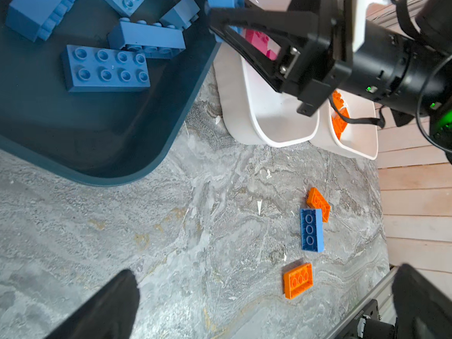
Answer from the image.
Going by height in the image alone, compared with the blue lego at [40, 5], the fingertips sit lower.
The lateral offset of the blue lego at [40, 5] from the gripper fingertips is 15.9 centimeters left.
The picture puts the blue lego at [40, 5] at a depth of 18.9 centimeters.
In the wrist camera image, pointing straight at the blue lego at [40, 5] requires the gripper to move up.
